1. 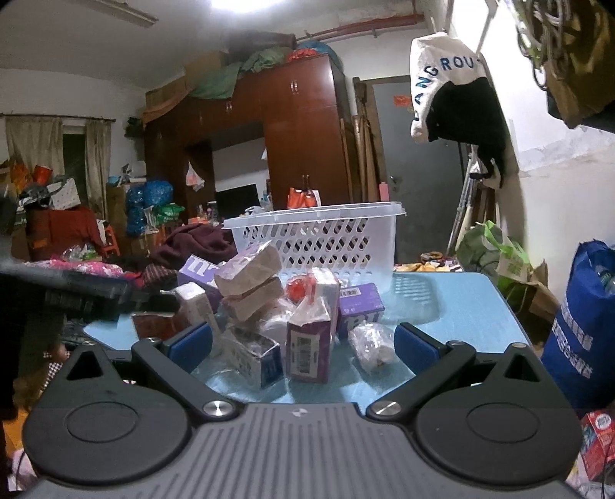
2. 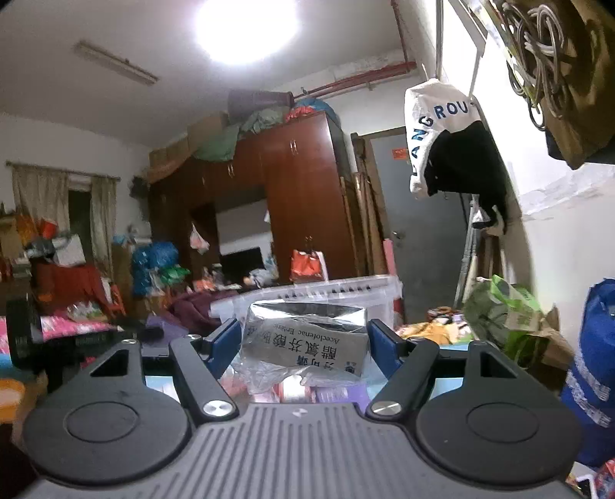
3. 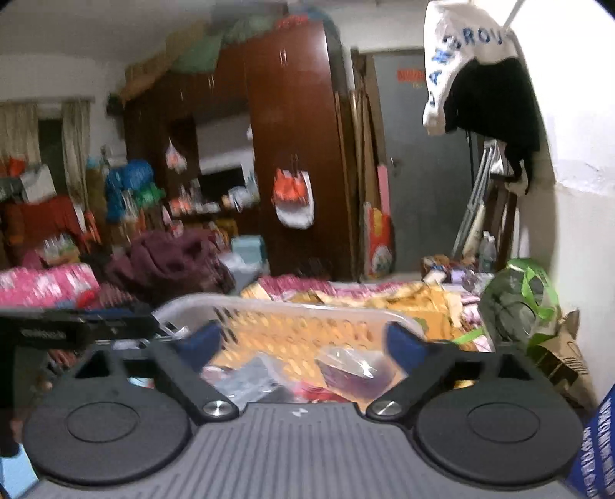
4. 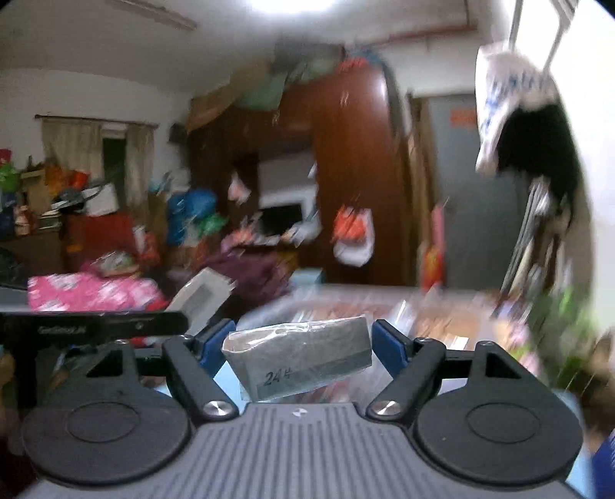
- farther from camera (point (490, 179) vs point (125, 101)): Point (125, 101)
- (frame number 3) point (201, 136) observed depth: 316 cm
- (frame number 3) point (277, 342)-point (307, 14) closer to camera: Point (277, 342)
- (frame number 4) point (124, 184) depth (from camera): 324 cm
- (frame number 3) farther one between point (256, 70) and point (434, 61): Point (256, 70)
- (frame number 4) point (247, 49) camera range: 289 cm
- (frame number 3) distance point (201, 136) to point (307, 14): 193 cm
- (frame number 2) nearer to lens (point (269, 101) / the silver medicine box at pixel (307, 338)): The silver medicine box at pixel (307, 338)
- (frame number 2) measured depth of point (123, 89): 260 cm
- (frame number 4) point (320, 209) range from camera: 271 cm
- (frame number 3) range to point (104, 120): 295 cm
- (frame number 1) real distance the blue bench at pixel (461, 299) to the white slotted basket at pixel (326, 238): 21 cm
